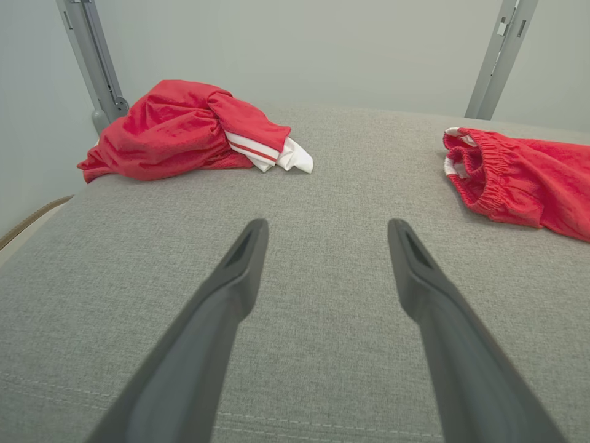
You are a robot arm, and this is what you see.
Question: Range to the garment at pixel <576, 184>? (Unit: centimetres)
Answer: 24.8 centimetres.

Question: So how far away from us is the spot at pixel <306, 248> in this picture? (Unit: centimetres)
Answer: 25.0 centimetres.

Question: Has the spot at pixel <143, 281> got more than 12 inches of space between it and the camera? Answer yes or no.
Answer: No.

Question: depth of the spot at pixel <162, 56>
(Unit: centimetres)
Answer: 79.1 centimetres.

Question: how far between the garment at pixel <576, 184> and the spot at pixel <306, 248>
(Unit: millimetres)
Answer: 252 millimetres.

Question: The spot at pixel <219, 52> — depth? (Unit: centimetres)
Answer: 76.5 centimetres.

